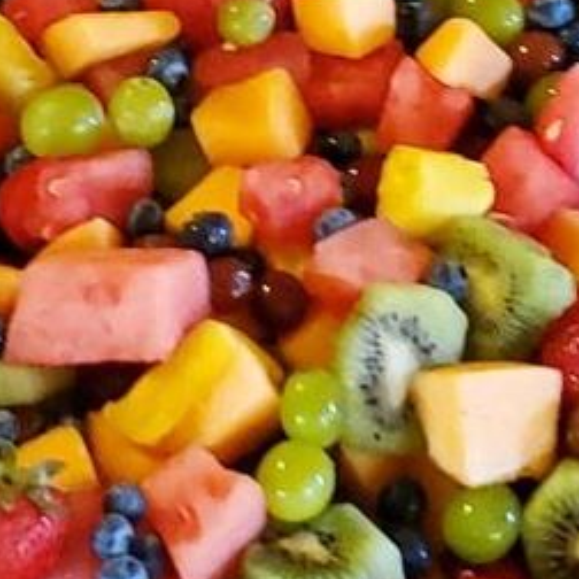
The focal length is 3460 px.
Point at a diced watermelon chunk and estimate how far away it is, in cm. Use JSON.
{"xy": [106, 306], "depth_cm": 87.4}
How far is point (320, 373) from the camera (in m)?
0.869
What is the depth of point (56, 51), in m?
0.957
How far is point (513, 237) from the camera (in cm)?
89.3
